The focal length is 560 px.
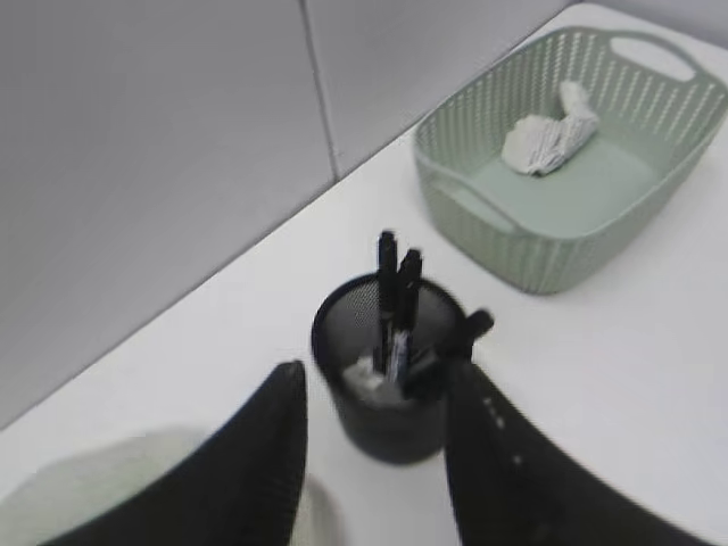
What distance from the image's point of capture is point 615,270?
406 millimetres

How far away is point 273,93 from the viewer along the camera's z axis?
379 mm

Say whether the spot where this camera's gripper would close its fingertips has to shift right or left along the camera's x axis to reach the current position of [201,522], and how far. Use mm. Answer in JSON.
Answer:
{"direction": "left", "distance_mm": 21}

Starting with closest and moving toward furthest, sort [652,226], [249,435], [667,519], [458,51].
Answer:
[249,435] < [667,519] < [652,226] < [458,51]

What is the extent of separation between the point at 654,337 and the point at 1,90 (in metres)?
0.396

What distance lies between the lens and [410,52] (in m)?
0.466

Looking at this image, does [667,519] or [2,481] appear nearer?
[667,519]

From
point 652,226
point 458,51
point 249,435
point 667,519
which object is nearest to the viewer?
point 249,435

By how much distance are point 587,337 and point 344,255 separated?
18.3cm

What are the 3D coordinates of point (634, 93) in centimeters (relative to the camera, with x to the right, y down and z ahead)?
(20.9, -12.4, 43.8)

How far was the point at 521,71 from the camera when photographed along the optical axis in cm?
43.4

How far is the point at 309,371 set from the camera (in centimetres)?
37.7

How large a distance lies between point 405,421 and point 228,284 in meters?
0.205

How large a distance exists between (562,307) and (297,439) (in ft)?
1.062

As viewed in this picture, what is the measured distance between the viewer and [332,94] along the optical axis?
0.424 metres

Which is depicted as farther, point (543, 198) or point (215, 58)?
point (543, 198)

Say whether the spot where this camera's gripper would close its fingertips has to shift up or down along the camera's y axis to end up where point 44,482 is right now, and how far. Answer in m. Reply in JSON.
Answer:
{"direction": "down", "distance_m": 0.089}

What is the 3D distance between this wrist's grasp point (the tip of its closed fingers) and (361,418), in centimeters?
16.8

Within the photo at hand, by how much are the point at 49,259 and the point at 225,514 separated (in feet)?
1.003

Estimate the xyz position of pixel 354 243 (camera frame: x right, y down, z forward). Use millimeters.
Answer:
(-8, -7, 440)

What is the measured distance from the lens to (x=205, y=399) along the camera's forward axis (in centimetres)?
37.2

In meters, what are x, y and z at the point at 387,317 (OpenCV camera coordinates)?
(0.012, 0.035, 0.299)

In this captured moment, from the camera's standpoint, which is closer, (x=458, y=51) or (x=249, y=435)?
(x=249, y=435)

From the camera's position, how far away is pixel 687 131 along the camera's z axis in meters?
0.417

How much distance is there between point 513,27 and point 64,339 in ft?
1.617

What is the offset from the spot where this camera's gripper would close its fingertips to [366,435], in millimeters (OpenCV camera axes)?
(-1, 67, 185)

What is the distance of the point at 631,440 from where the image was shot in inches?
13.22
